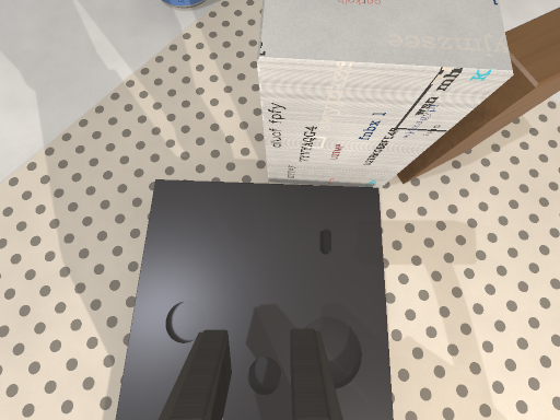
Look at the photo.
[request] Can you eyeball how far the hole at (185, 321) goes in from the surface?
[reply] 4 millimetres
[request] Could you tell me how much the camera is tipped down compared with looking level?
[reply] 76°
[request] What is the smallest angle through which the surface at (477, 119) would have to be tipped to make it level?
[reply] 90°
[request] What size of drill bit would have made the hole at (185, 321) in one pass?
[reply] 22 millimetres
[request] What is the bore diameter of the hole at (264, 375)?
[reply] 18 millimetres
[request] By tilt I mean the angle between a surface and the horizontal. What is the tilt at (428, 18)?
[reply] 0°
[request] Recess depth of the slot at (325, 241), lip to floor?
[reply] 10 millimetres
